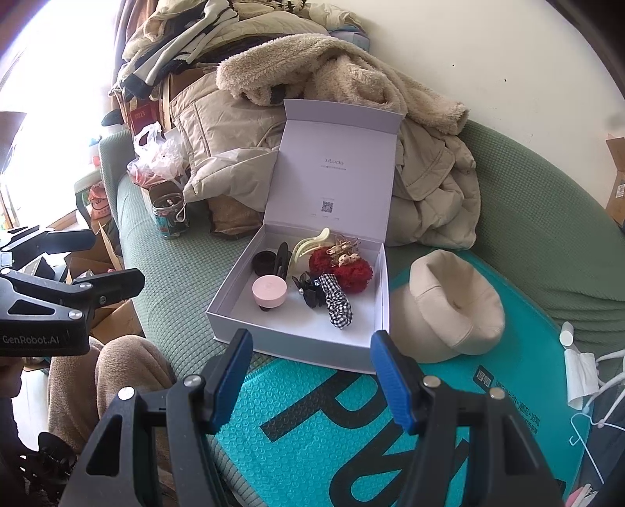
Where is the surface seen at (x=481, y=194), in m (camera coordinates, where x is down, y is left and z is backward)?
(-0.194, -0.444, -0.484)

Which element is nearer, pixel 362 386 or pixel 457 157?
pixel 362 386

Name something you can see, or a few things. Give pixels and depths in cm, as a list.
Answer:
- teal bubble mailer [313,441]: 21.9 cm

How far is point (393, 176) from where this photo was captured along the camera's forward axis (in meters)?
0.403

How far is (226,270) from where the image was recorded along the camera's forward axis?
41.3 cm

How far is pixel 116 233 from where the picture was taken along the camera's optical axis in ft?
2.306

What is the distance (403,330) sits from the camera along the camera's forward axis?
0.313m

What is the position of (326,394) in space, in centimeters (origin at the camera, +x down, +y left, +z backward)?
(15.2, -2.0, -26.3)

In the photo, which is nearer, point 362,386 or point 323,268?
point 362,386

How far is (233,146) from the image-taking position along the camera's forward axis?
419 millimetres

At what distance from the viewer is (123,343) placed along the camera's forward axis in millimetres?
264

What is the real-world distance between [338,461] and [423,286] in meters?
0.249

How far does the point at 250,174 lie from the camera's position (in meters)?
0.390

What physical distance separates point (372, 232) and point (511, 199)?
0.405m

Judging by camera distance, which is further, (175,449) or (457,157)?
(457,157)

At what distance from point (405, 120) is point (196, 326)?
0.636 m

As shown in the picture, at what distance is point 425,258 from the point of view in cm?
34.1

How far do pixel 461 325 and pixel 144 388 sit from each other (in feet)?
1.416
